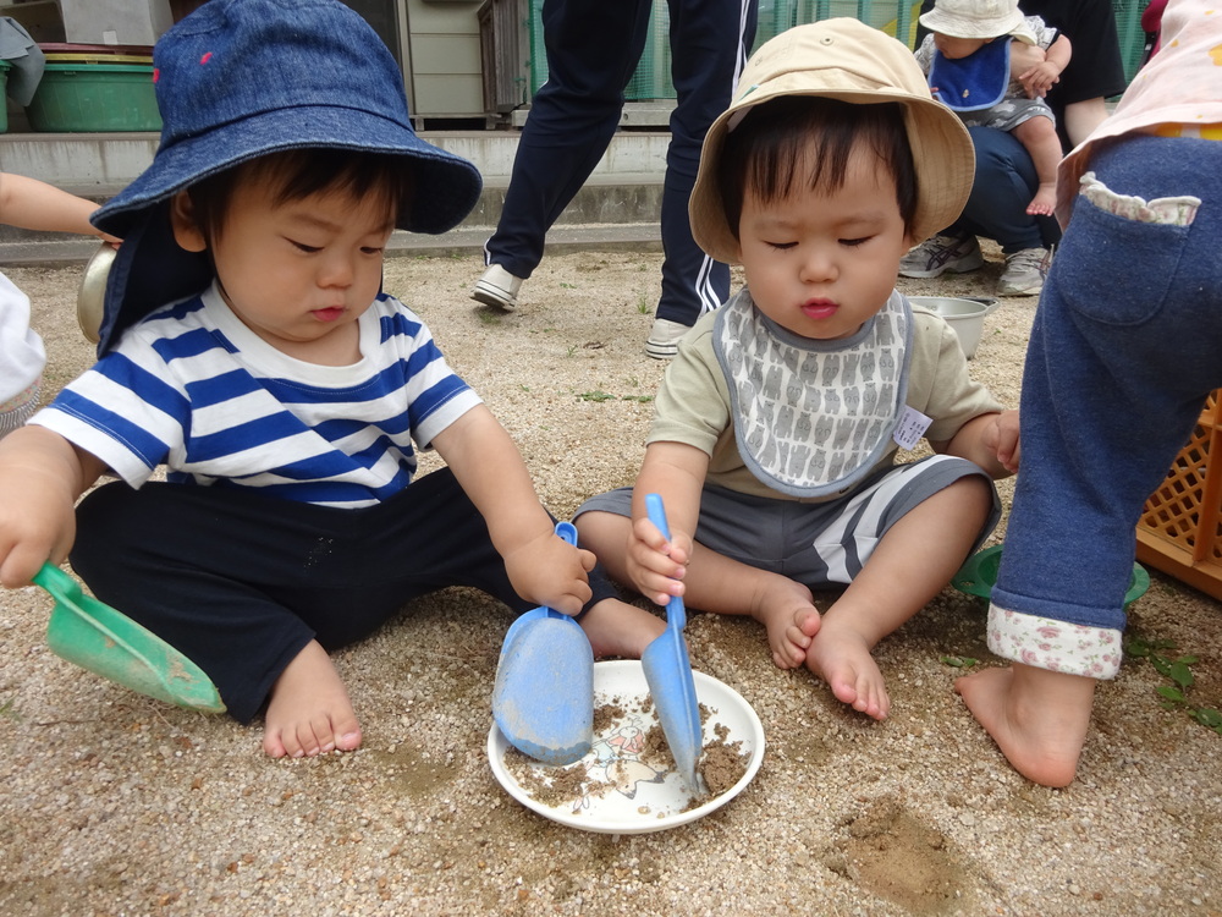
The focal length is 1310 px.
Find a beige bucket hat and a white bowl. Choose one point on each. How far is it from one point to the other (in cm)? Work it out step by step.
Beige bucket hat: pixel (854, 82), depth ≈ 92.6 cm
White bowl: pixel (625, 763), depth ≈ 88.7 cm
Offset in the image plane ≈ 50.0 cm
Depth offset = 92.6 − 88.7 = 3.9 cm
Distance = √(offset in the image plane² + depth offset²) = √(50.0² + 3.9²) = 50.2 cm
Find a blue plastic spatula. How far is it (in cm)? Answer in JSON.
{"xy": [672, 673], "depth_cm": 84.4}
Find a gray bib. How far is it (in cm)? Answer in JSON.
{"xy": [813, 395], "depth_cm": 104.5}
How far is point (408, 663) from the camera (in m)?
1.005
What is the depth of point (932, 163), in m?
0.973
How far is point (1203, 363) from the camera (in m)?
0.768
